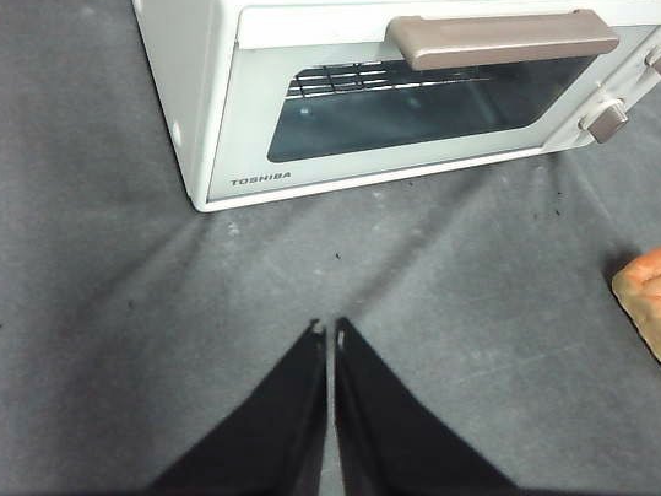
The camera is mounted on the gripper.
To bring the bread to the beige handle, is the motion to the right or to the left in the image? left
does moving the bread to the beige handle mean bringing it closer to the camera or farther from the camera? closer
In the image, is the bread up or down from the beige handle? down
